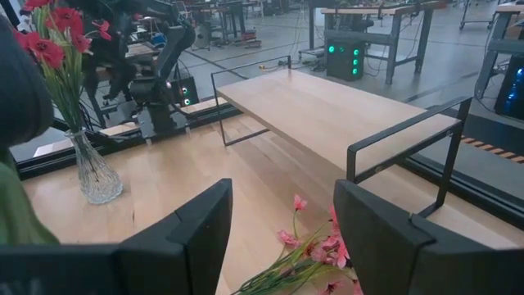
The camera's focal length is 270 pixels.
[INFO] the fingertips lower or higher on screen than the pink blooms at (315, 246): higher
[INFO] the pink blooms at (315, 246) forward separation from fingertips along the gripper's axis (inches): 7.4
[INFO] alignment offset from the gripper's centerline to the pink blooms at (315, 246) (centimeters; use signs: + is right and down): [6.1, 19.3]
